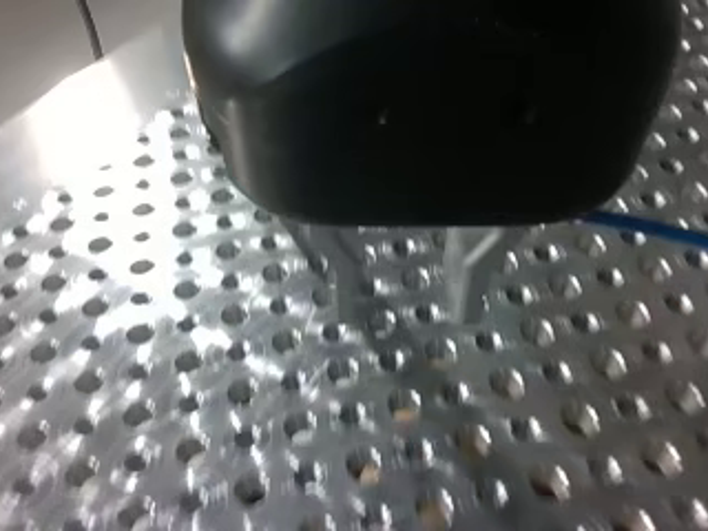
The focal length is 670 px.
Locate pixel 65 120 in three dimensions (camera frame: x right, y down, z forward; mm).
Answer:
(-121, -61, 286)

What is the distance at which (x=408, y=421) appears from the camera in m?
0.176

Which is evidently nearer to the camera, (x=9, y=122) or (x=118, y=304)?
(x=118, y=304)

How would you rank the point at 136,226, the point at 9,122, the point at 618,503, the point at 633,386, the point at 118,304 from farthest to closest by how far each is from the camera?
the point at 9,122 > the point at 136,226 > the point at 118,304 > the point at 633,386 > the point at 618,503

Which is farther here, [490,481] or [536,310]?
[536,310]

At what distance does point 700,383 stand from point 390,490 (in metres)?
0.087

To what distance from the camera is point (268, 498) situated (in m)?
0.164

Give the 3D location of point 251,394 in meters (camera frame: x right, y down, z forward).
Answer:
(-0.029, 0.036, 0.186)

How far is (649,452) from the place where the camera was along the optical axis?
0.166m

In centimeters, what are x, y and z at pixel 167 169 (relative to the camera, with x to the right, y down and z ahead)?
(-7.1, -3.7, 25.8)

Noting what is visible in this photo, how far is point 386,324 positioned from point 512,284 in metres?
0.041

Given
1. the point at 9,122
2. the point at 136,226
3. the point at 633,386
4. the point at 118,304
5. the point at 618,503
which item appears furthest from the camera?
the point at 9,122

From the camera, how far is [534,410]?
175 millimetres

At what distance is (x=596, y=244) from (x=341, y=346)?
0.089m

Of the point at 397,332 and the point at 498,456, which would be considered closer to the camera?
the point at 498,456

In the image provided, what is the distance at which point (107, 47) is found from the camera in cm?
32.9

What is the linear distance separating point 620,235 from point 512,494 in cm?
9.8

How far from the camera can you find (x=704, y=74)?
10.74 inches

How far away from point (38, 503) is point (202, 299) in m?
0.073

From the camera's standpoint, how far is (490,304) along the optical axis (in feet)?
0.659

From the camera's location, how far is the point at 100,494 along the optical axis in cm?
16.8

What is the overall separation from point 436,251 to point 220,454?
9.3 cm

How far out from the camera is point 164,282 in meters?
0.218
